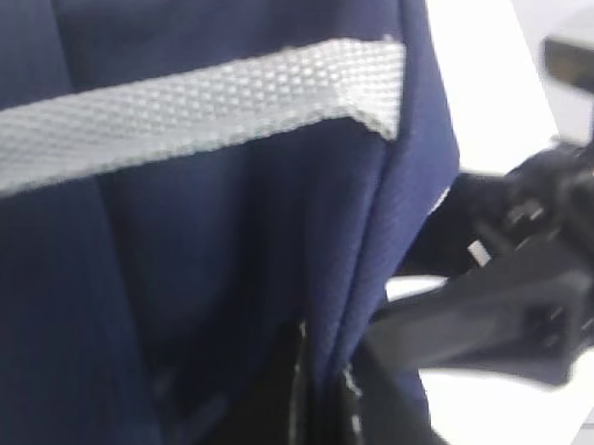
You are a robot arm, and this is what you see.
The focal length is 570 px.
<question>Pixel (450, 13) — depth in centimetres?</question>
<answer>About 70.2 cm</answer>
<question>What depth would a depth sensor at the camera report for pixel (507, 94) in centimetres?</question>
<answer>About 76.2 cm</answer>
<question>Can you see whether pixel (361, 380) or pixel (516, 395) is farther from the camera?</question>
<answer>Pixel (516, 395)</answer>
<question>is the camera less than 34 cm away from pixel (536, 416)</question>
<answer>Nope</answer>
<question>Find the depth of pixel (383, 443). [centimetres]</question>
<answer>About 7.5 cm</answer>
